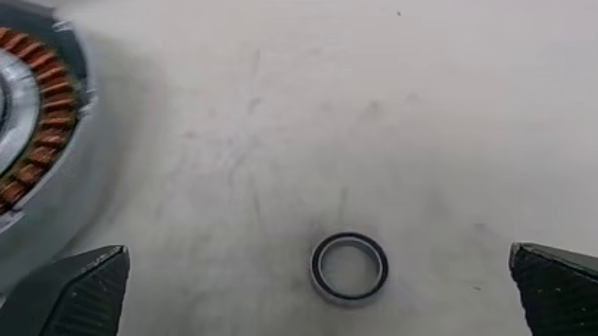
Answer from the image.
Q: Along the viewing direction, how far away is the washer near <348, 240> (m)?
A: Its depth is about 0.144 metres.
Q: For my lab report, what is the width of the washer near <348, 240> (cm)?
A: 1.8 centimetres wide.
